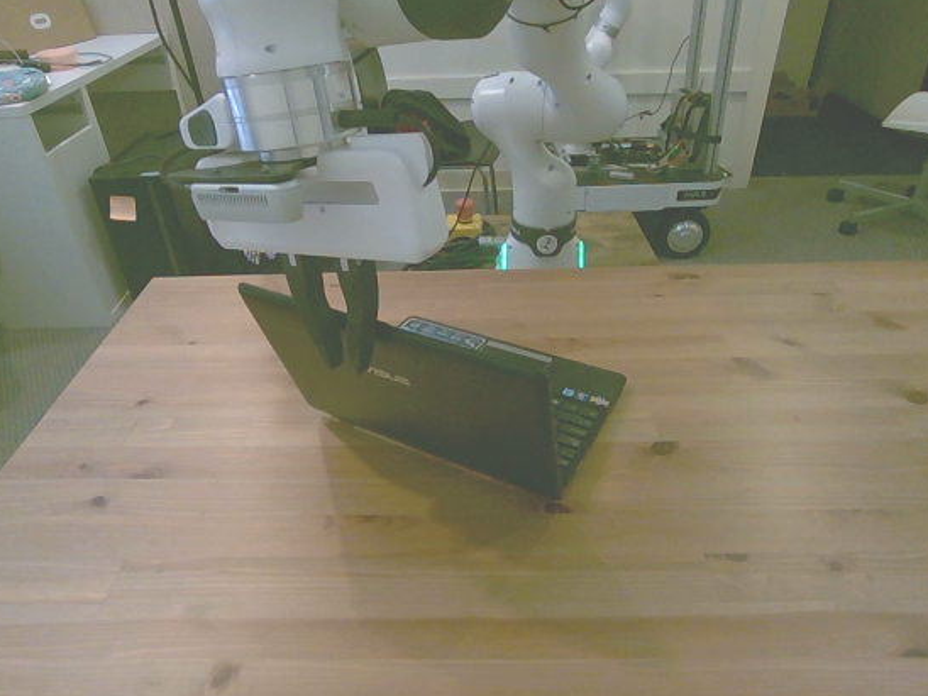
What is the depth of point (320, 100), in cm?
40.0
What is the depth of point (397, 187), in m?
0.398
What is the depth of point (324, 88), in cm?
39.9
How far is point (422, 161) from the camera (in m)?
0.399
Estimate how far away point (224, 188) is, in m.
0.480
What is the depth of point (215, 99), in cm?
41.6
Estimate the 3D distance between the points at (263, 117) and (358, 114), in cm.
5.7
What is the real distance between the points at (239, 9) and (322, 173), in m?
0.103
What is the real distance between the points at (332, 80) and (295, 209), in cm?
9.1
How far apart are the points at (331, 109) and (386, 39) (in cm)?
9.1
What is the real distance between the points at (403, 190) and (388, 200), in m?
0.014
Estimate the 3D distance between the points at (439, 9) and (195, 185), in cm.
21.5
